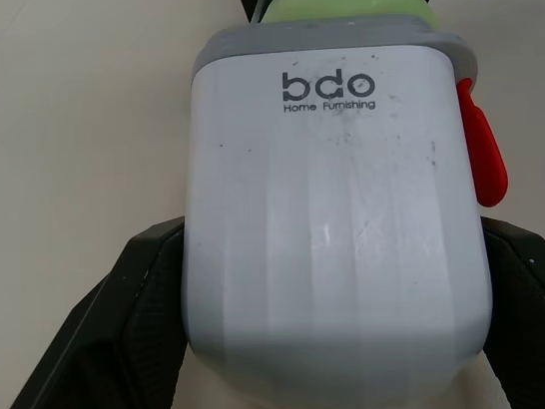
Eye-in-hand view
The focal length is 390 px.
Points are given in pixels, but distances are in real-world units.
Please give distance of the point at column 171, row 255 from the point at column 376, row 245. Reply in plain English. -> About 0.040 m, straight-line.
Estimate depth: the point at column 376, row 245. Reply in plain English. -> I'd estimate 0.069 m.
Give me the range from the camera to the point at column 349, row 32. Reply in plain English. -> Depth: 0.085 m.
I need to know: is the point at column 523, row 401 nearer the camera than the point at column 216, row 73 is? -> yes
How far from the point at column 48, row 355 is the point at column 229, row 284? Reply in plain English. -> Somewhere around 0.029 m.
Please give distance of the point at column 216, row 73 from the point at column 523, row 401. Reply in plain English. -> About 0.089 m, straight-line.
